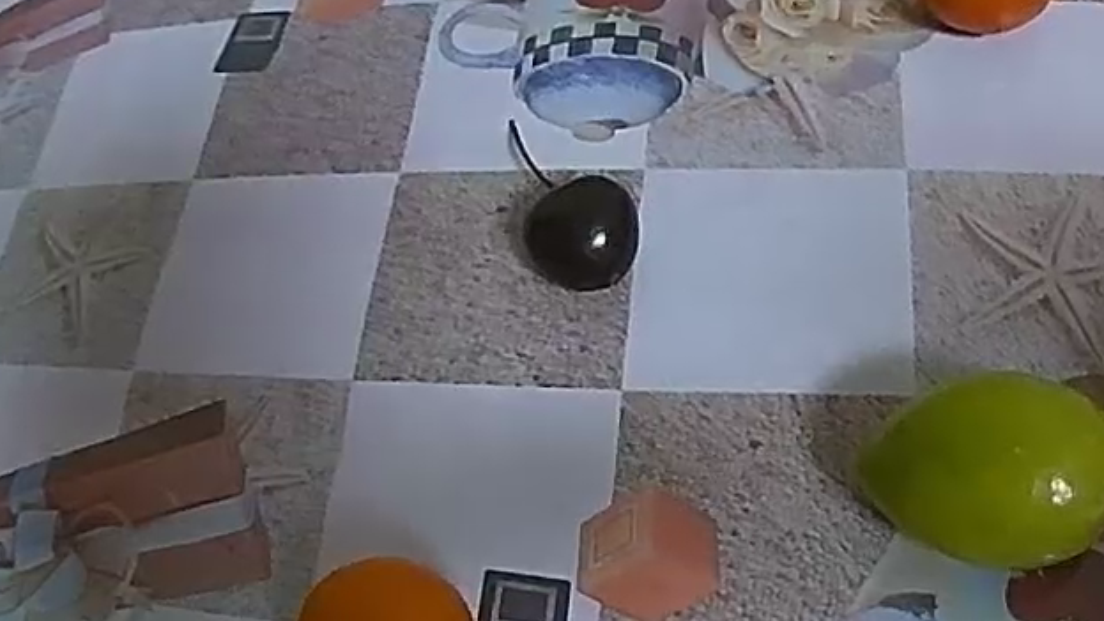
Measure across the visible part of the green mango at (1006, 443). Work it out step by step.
True size ≈ 3.9 cm
Opposite edges: (950, 557), (1039, 379)
Size in the image = sqrt((1039 - 950)^2 + (557 - 379)^2) = 199 px
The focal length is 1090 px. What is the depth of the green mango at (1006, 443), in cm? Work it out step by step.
Distance from the camera = focal length * true size / size in the image = 1090 * 3.9 / 199 = 21.4 cm
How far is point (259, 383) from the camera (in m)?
0.262
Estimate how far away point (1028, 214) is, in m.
0.259
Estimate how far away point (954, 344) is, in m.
0.245
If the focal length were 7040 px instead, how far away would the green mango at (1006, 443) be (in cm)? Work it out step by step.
Distance from the camera = focal length * true size / size in the image = 7040 * 3.9 / 199 = 138.0 cm
